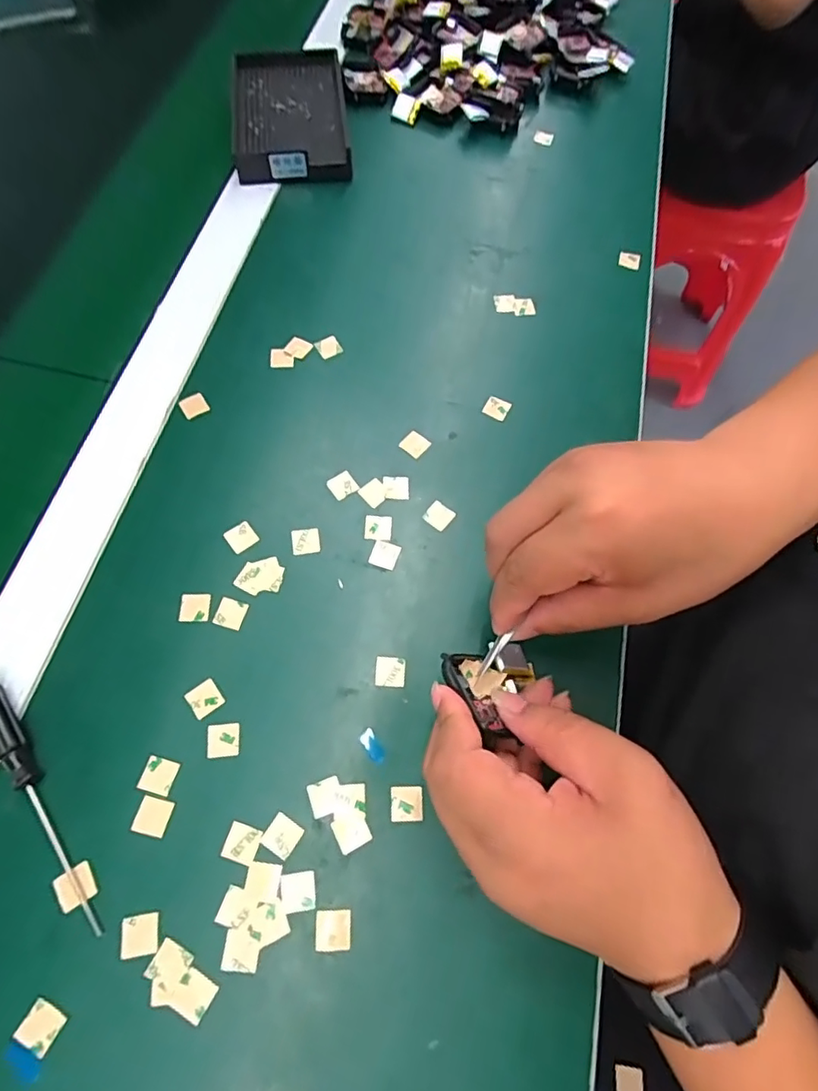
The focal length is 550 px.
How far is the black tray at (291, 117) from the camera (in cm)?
45.5
